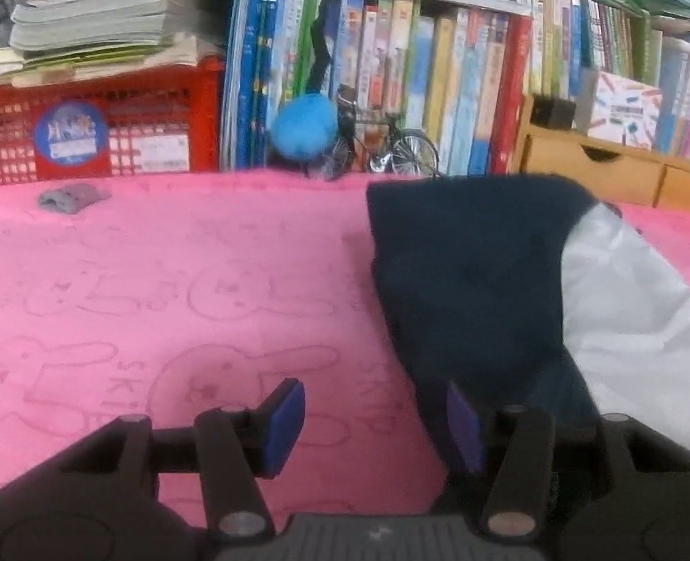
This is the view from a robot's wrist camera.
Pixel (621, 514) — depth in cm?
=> 5.4 centimeters
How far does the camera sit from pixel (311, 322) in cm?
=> 28.6 centimeters
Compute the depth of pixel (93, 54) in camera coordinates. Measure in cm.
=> 36.1 centimeters
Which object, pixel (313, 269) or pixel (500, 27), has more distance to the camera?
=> pixel (500, 27)
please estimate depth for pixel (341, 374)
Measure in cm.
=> 24.8 centimeters
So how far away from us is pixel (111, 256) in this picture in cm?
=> 33.4 centimeters
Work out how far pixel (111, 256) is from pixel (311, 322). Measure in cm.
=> 17.8 centimeters
